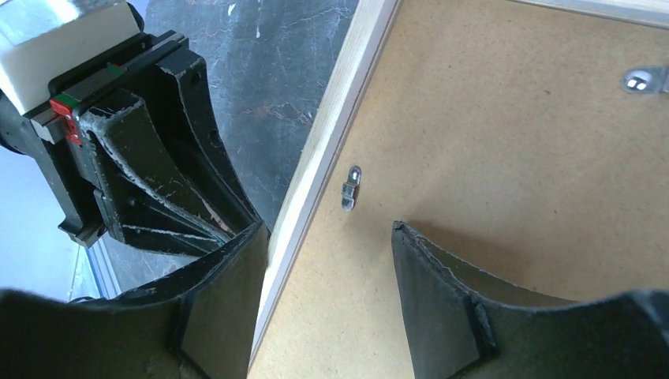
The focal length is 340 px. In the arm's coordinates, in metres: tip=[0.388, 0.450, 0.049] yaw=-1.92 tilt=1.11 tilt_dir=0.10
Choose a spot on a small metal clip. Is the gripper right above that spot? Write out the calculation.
Small metal clip: pixel (349, 187)
Spot straight below the gripper: (363, 226)
Gap right in the image ≈ -0.007 m
Gap up in the image ≈ 0.020 m
Image right, in the arm's axes = (cos(yaw), sin(yaw)) = (cos(-1.92), sin(-1.92)) = (-0.342, -0.940)
Image up, in the arm's axes = (-sin(yaw), cos(yaw)) = (0.940, -0.342)
Move = gap right * image right + gap up * image up = -0.007 * (-0.342, -0.940) + 0.020 * (0.940, -0.342) = (0.021, 0.000) m
Goal = tip + move = (0.388, 0.450) + (0.021, 0.000) = (0.409, 0.450) m
Length of the move = sqrt(0.021^2 + 0.000^2) = 0.021 m
Lined up (within 0.02 m)? 0.021 >= 0.02, so no
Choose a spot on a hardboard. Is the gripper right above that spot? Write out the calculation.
Hardboard: pixel (505, 145)
Spot straight below the gripper: (363, 226)
Gap right in the image ≈ 0.066 m
Gap up in the image ≈ 0.032 m
Image right, in the arm's axes = (cos(yaw), sin(yaw)) = (cos(-1.92), sin(-1.92)) = (-0.342, -0.940)
Image up, in the arm's axes = (-sin(yaw), cos(yaw)) = (0.940, -0.342)
Move = gap right * image right + gap up * image up = 0.066 * (-0.342, -0.940) + 0.032 * (0.940, -0.342) = (0.008, -0.073) m
Goal = tip + move = (0.388, 0.450) + (0.008, -0.073) = (0.396, 0.377) m
Length of the move = sqrt(0.008^2 + (-0.073)^2) = 0.073 m
Lined up (within 0.02 m)? 0.073 >= 0.02, so no
